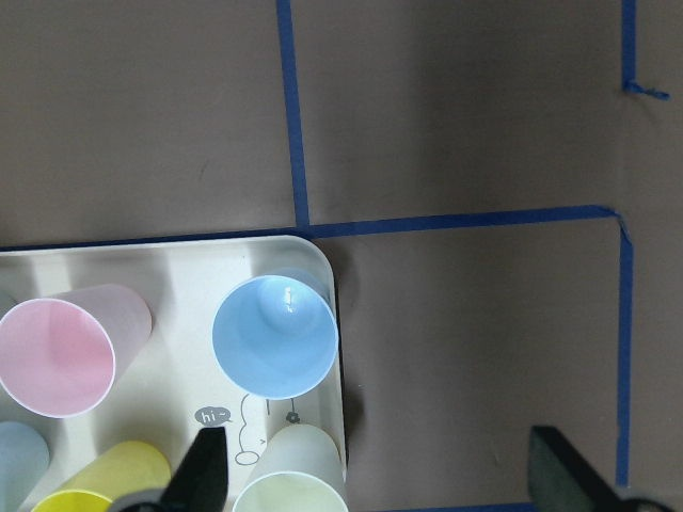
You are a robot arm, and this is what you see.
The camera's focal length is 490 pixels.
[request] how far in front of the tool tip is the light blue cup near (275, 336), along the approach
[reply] 21.1 cm
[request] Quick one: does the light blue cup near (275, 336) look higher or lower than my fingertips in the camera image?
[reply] higher
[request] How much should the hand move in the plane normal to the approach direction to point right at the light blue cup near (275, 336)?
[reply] left 6.6 cm, down 2.6 cm
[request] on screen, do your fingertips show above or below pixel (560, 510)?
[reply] above
